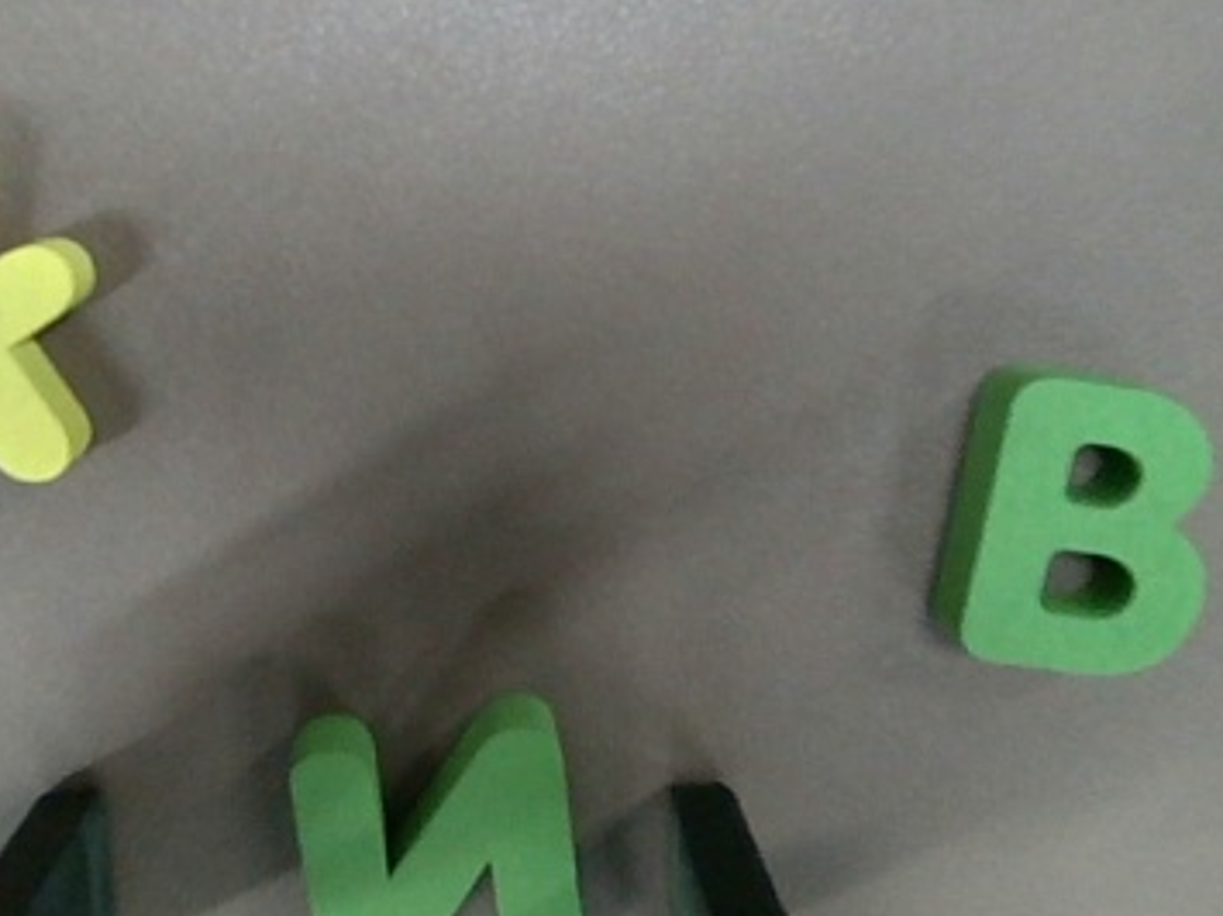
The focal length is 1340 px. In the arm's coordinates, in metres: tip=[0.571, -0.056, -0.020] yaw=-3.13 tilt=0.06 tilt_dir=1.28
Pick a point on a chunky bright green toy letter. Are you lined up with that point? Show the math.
Chunky bright green toy letter: at (497, 810)
Where the gripper would land: (391, 838)
Error right in the picture ≈ 0.013 m
Error up in the picture ≈ 0.015 m
Picture right, in the arm's axes = (cos(yaw), sin(yaw)) = (cos(-3.13), sin(-3.13)) = (-1.000, -0.012)
Picture up, in the arm's axes = (-sin(yaw), cos(yaw)) = (0.012, -1.000)
Move = error right × picture right + error up × picture up = 0.013 × (-1.000, -0.012) + 0.015 × (0.012, -1.000) = (-0.013, -0.015) m
New position = tip + move = (0.571, -0.056) + (-0.013, -0.015) = (0.558, -0.071) m
Length of the move = √((-0.013)² + (-0.015)²) = 0.01985 m
Lined up (within 0.02 m)? 0.01985 < 0.02, so yes
